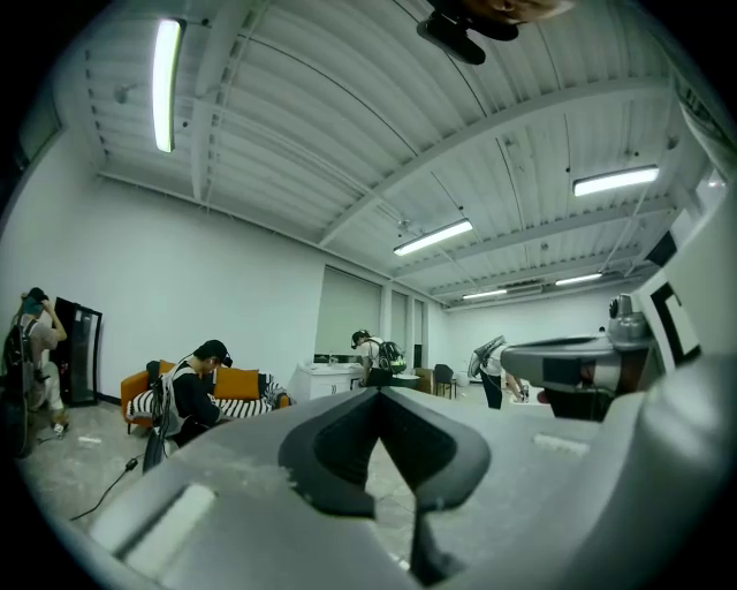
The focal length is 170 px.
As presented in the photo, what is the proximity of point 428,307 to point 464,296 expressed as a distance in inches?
40.38

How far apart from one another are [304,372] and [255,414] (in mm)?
843

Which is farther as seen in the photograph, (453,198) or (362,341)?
(362,341)

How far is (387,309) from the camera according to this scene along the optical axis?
3.739 m

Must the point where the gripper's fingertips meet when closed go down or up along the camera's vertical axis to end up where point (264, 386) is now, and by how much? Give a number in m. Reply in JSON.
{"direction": "down", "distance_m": 1.028}

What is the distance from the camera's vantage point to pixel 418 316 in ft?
15.510

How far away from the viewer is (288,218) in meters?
2.261

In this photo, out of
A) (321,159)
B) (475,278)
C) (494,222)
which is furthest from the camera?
(475,278)

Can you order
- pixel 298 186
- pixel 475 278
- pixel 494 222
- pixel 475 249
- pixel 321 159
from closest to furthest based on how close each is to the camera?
1. pixel 321 159
2. pixel 298 186
3. pixel 494 222
4. pixel 475 249
5. pixel 475 278

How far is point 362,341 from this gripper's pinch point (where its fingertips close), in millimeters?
2277

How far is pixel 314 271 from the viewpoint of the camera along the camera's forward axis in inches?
106.93

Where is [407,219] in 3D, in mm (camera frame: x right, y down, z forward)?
(387, -915, 1859)

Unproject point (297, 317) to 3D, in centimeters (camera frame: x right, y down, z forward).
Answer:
(-110.1, 26.1, 241.2)

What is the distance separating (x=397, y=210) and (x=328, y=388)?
234.5cm

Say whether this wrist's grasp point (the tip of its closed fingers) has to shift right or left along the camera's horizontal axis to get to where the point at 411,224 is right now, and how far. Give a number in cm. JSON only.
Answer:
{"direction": "right", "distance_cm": 43.3}

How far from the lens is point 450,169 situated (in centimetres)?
139.9

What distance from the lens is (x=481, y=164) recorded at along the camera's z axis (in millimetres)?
1259

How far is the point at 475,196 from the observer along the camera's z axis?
165.8 cm

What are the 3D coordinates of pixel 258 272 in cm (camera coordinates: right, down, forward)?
(-156.6, -37.1, 211.2)

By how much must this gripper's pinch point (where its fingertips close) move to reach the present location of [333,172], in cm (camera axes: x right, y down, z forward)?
(-42.1, -138.1, 143.9)

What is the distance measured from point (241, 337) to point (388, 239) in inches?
99.87

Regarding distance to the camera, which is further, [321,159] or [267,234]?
[267,234]

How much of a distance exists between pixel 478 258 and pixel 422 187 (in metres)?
2.011

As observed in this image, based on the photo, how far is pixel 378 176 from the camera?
1.594 metres

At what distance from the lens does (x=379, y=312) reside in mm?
3723

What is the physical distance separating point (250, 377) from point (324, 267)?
194.9 cm

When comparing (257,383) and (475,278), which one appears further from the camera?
(475,278)
